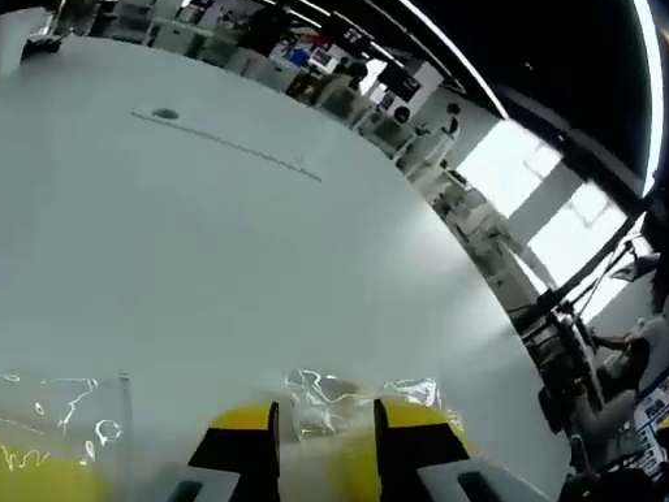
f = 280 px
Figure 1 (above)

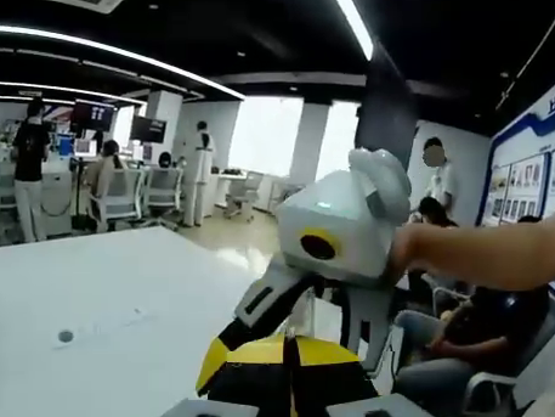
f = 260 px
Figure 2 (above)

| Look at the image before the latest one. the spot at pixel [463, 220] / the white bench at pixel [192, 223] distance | 482 cm |
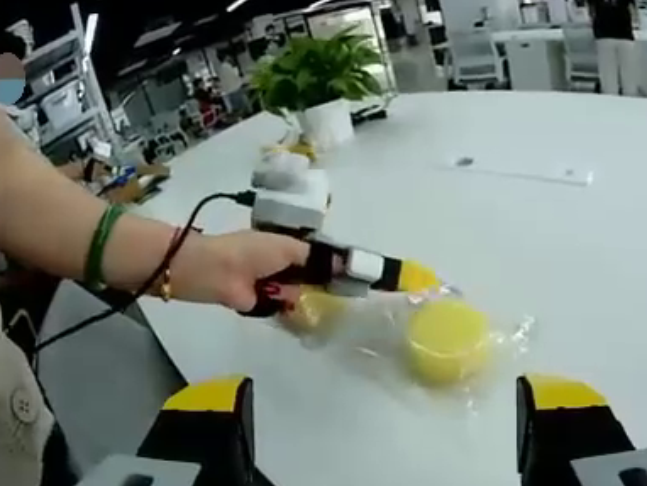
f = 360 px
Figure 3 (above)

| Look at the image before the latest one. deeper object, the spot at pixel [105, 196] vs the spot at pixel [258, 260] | the spot at pixel [258, 260] |
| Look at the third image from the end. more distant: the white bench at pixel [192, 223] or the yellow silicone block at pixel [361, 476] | the white bench |
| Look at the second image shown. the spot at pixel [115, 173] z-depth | 220 cm |
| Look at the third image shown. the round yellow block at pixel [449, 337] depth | 29 cm |
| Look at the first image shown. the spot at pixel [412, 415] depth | 8 cm |
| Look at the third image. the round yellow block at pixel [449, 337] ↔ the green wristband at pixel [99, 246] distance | 30 cm |
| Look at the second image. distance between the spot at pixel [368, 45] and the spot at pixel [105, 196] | 304 cm |
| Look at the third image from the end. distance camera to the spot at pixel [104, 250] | 13 cm |
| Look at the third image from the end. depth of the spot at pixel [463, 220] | 437 cm |
